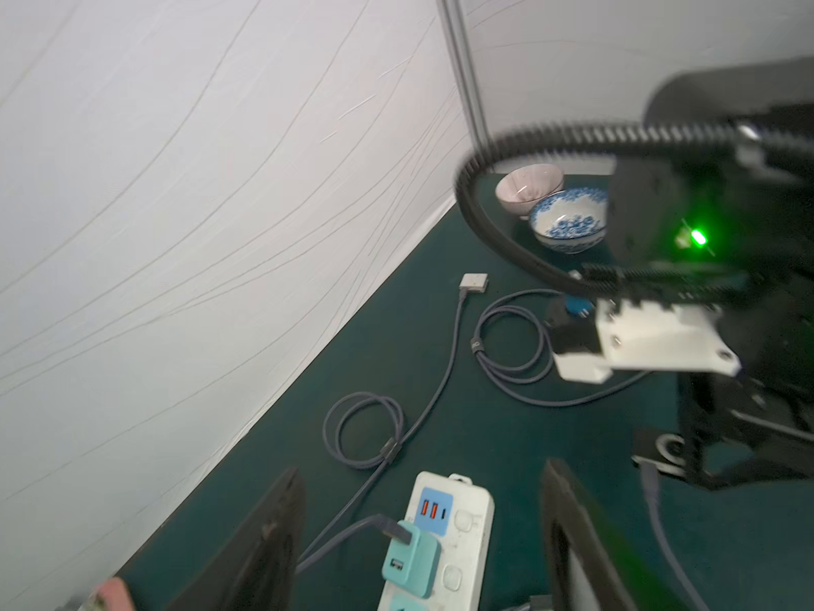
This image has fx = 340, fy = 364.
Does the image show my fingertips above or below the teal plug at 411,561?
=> Above
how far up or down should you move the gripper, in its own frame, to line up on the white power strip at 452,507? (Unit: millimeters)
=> 230 millimeters down
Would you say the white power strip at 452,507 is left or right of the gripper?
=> Right
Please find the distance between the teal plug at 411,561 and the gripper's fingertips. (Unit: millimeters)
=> 227 millimeters
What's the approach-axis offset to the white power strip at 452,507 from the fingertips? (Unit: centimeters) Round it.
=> 14 centimeters
